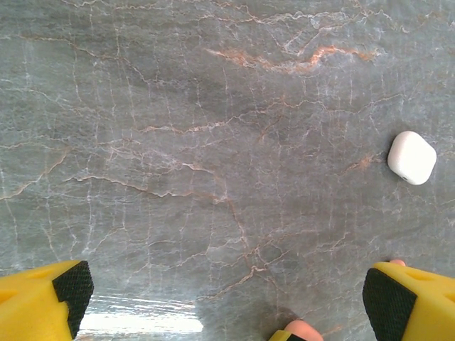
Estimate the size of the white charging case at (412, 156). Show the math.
Real size ~ 4.3 cm
Opposite edges: (398, 176), (424, 140)
Size in the image = sqrt((424 - 398)**2 + (176 - 140)**2) = 44 px
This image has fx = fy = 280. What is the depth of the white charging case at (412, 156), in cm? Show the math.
Distance from the camera = focal length * real size / size in the image = 280 * 4.3 / 44 = 27.4 cm
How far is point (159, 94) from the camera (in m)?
0.177
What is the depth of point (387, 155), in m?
0.288
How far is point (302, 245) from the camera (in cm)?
24.5
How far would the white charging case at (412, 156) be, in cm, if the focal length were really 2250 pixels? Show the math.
Distance from the camera = focal length * real size / size in the image = 2250 * 4.3 / 44 = 219.9 cm
